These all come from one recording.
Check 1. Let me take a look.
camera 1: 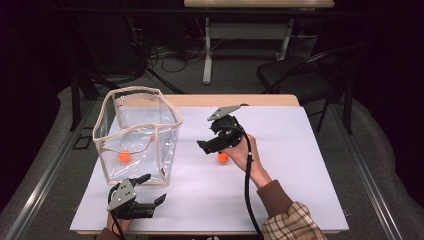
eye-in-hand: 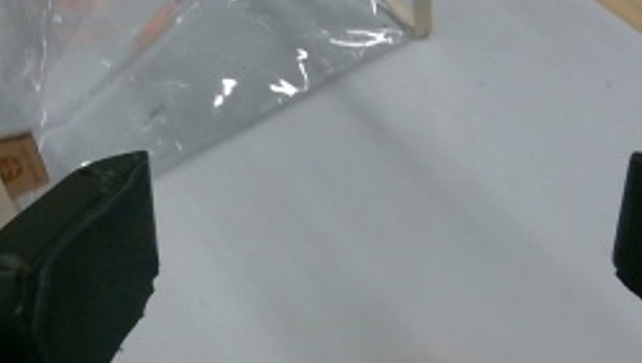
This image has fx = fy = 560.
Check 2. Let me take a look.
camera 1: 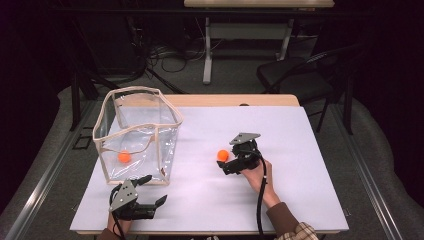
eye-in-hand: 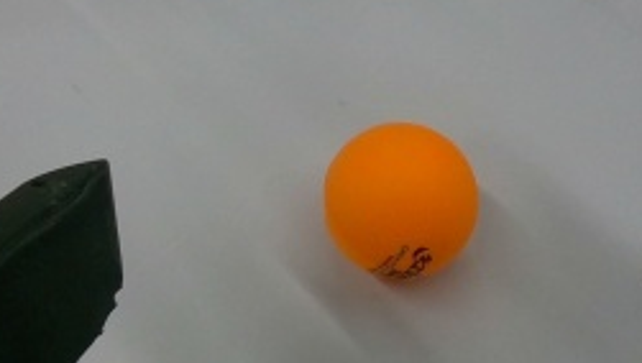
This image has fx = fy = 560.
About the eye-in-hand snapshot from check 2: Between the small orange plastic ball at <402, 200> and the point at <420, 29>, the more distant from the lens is the point at <420, 29>.
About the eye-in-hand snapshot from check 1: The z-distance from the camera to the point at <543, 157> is 11 inches.
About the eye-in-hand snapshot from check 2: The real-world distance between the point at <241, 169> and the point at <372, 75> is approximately 2 inches.
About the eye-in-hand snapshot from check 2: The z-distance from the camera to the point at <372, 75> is 7 inches.
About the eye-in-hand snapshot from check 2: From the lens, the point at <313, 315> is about 6 inches away.
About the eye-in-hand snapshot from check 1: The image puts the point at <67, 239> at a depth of 3 inches.
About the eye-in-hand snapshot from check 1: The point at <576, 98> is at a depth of 12 inches.
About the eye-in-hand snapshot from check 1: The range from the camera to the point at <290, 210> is 11 inches.
